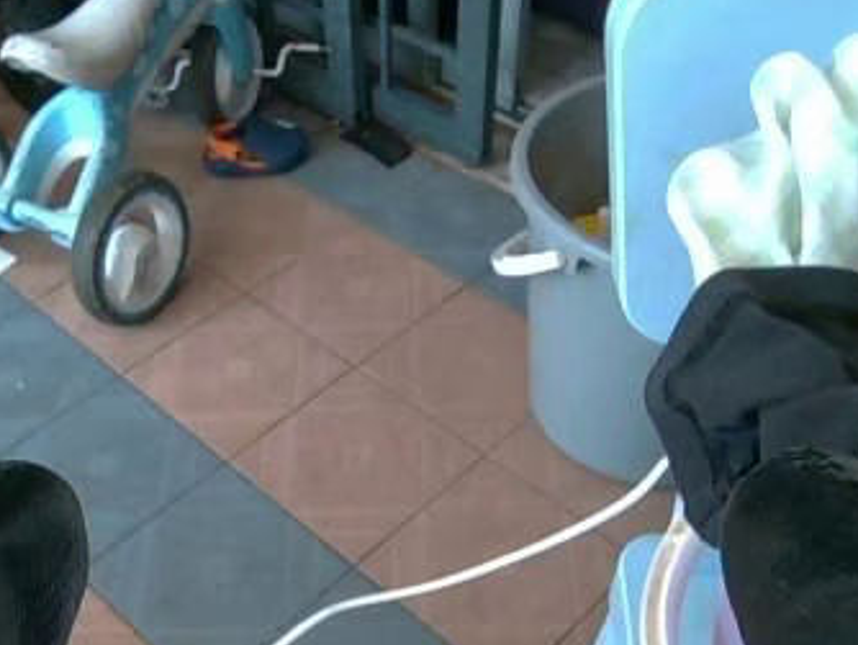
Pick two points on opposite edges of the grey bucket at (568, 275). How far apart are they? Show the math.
Actual size ≈ 35.4 cm
Endpoints: (535, 111), (608, 474)
Size in pixels = √((608 - 535)² + (474 - 111)²) = 370 px
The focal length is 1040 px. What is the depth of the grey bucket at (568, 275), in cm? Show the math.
Depth = focal length · actual size / size in pixels = 1040 · 35.4 / 370 = 99.5 cm
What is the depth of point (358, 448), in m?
1.08
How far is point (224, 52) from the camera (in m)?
1.35
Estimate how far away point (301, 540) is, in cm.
101.3
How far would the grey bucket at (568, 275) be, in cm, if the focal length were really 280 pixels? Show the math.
Depth = focal length · actual size / size in pixels = 280 · 35.4 / 370 = 26.8 cm
